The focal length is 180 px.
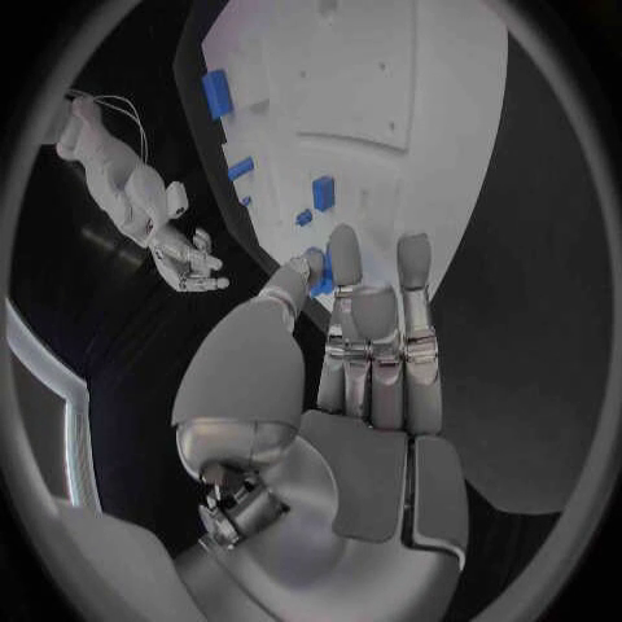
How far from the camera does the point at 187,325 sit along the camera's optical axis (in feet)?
2.851

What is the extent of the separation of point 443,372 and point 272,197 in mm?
294

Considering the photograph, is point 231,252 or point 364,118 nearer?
point 364,118

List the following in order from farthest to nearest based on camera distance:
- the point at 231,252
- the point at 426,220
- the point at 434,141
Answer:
the point at 231,252 → the point at 426,220 → the point at 434,141

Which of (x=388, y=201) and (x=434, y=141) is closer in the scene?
(x=434, y=141)

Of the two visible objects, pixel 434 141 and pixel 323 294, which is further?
pixel 323 294

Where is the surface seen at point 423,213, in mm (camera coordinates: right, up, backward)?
(80, 58, -109)

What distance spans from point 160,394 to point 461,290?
3.840ft

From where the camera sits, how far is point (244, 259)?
1013 mm

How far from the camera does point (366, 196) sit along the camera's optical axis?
131 millimetres

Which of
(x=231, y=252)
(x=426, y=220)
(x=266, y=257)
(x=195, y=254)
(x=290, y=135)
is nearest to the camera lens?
(x=426, y=220)

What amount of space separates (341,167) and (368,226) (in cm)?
4.7

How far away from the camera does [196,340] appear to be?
32.21 inches

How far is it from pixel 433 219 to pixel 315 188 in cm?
9.5

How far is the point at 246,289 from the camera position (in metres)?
0.915

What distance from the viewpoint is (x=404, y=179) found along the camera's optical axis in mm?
106

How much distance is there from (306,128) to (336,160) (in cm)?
3.8

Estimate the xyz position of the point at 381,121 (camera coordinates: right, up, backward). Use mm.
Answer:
(44, 101, -87)

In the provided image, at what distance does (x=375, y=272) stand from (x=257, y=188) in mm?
201

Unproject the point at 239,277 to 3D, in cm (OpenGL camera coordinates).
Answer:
(-43.1, 15.6, -96.5)

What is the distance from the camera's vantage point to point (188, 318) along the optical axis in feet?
2.931

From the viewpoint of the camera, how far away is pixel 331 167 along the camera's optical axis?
0.457 ft

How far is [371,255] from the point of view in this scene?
6.57 inches
